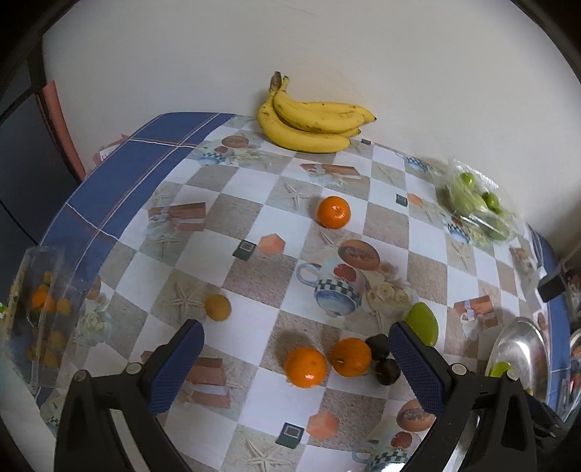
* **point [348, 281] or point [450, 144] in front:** Point [348, 281].
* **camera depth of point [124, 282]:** 21.6 cm.
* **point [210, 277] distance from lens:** 23.2 cm.
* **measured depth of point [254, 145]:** 36.0 cm.
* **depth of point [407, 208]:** 30.6 cm.
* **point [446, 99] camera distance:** 27.0 cm.
